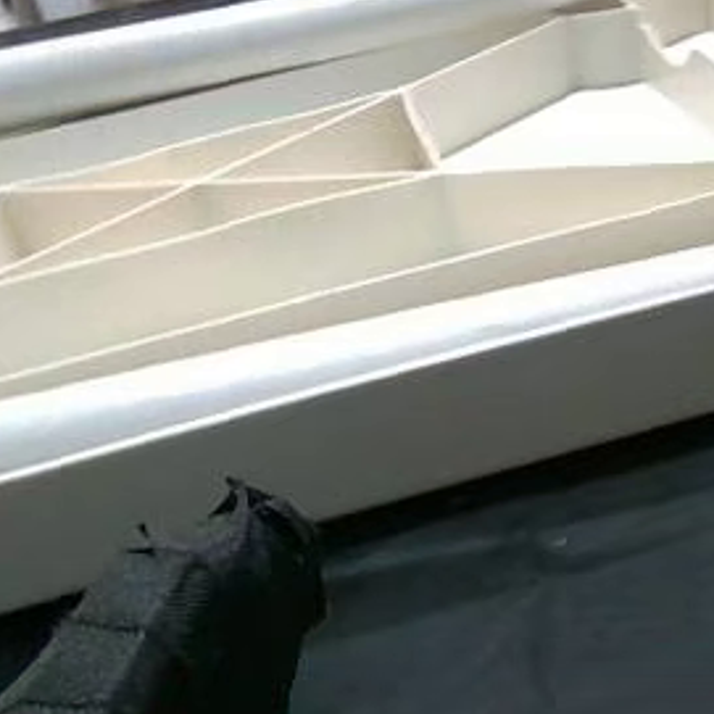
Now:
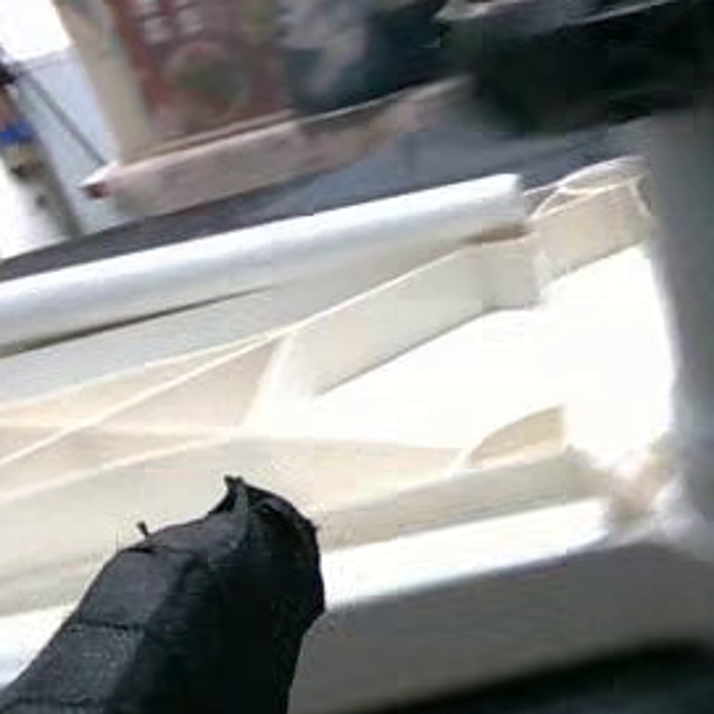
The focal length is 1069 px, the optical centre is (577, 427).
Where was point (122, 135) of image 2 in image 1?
out of view
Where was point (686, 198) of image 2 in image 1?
moved
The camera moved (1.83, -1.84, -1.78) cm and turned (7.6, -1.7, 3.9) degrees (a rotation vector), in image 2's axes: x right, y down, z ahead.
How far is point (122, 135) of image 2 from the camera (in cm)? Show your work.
In image 1: out of view, so can't triangulate
Depth ≈ 117.4 cm
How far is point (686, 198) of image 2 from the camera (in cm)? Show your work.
In image 1: it moved, so can't triangulate
Depth ≈ 20.5 cm
